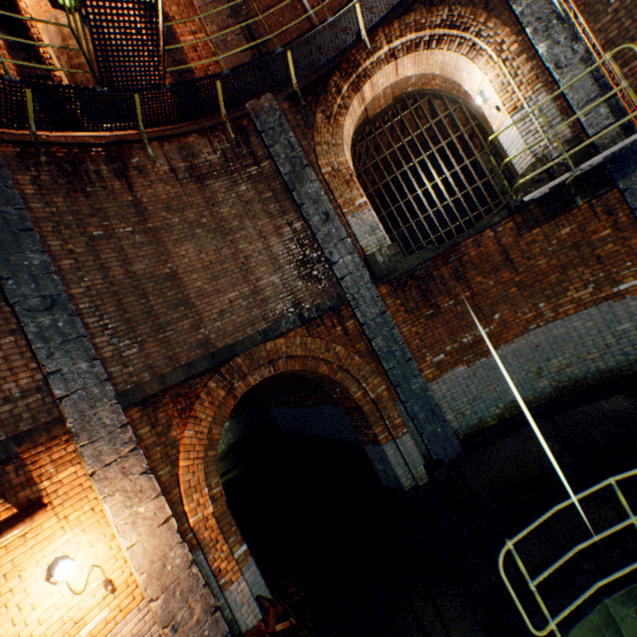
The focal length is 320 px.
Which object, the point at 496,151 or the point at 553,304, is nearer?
the point at 553,304

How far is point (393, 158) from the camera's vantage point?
13695mm

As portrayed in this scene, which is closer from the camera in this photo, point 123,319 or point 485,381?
point 123,319

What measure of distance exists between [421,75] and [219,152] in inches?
238

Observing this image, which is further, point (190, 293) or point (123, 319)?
point (190, 293)

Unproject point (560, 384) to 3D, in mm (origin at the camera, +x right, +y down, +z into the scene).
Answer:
(5223, 1426, 6863)

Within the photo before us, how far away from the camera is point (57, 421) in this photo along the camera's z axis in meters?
4.44

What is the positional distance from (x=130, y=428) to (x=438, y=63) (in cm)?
966

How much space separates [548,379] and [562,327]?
45.5 inches

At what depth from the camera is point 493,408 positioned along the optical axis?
717cm

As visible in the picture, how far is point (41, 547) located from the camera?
12.8 ft

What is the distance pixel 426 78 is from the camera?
29.2ft

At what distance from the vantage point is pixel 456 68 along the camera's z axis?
7125 millimetres

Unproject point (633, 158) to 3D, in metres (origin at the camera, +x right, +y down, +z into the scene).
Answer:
(5.53, -2.81, 5.59)

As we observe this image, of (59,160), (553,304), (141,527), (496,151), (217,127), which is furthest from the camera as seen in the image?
(496,151)

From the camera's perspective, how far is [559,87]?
5988 millimetres

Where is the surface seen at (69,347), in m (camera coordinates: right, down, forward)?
(-3.75, 0.44, 4.79)

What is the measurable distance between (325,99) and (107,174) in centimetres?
503

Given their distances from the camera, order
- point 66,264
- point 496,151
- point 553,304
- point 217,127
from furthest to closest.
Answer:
point 496,151 > point 217,127 > point 553,304 > point 66,264

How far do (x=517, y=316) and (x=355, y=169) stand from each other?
8.03 metres

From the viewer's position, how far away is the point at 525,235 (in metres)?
6.75

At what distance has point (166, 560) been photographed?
4.59m

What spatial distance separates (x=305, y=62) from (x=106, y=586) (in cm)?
1002
